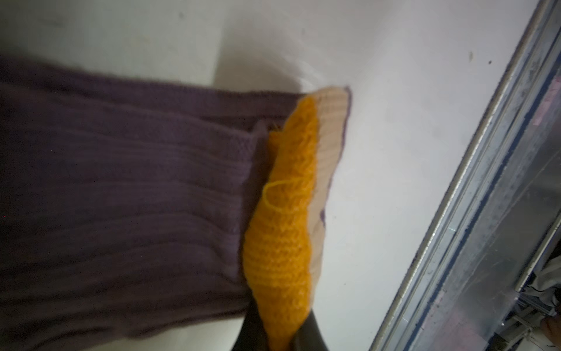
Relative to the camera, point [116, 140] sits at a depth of 52 mm.
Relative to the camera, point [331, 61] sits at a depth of 77 mm.
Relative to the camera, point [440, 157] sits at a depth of 137 mm.
